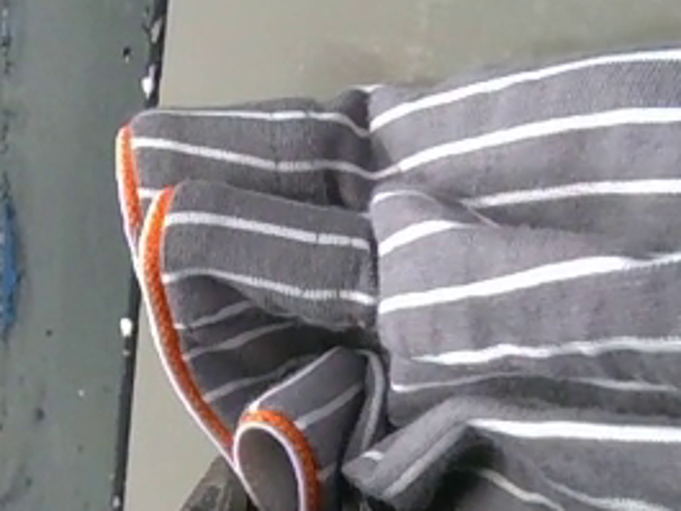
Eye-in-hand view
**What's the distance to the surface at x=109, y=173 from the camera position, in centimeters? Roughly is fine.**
22 cm

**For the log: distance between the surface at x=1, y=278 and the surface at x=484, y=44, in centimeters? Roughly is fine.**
18 cm

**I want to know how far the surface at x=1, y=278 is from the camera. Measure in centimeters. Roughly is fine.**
26 cm

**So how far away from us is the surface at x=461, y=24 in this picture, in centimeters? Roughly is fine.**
13 cm

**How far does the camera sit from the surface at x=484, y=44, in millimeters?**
128 mm

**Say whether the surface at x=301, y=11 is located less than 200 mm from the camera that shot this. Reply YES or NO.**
YES

